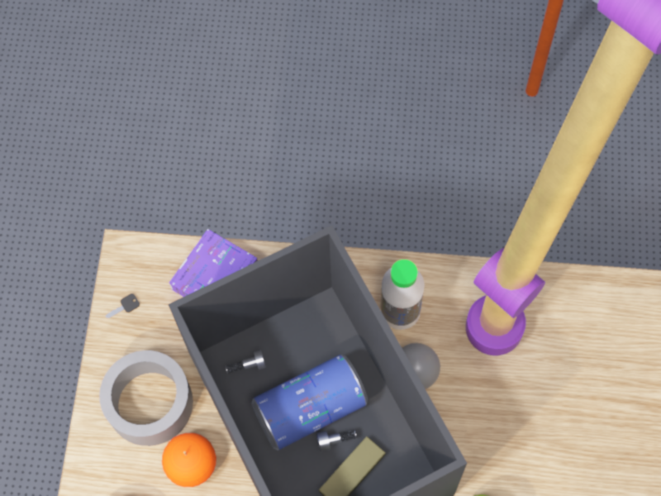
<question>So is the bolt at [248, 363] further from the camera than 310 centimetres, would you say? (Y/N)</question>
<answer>N</answer>
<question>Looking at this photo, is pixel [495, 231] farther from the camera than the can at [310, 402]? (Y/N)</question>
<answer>Y</answer>
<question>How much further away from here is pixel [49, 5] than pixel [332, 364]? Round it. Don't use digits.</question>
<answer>one hundred thirty-six centimetres</answer>
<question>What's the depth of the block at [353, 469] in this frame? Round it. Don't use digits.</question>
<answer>one hundred thirty-six centimetres</answer>
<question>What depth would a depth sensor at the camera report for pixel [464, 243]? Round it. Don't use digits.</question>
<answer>two hundred forty-eight centimetres</answer>
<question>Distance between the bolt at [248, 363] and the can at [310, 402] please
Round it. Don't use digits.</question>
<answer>eleven centimetres</answer>
